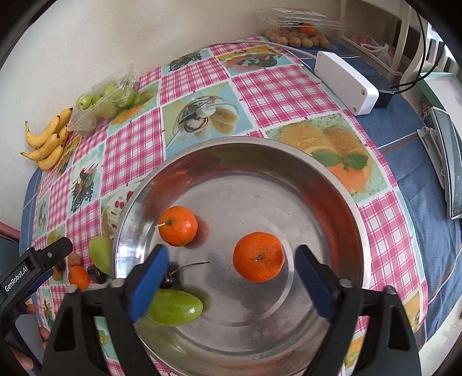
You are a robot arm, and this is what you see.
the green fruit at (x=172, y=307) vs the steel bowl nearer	The green fruit
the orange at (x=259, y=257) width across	39 millimetres
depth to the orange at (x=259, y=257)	118 millimetres
